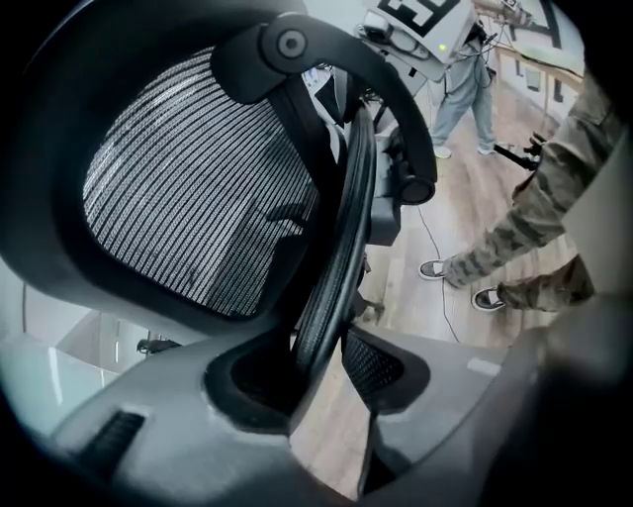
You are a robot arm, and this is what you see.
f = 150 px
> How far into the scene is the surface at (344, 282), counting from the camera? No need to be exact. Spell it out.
ten centimetres
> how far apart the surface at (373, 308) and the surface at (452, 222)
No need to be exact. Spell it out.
seventy-four centimetres
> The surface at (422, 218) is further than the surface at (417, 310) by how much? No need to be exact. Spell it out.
seventeen centimetres
